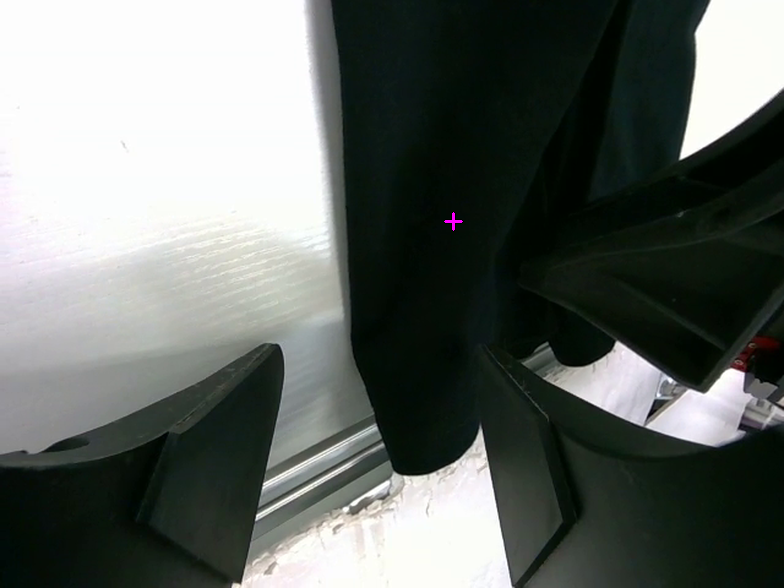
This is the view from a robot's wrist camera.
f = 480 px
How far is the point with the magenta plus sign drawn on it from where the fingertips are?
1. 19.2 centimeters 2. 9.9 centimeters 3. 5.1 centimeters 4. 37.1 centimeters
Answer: 3.
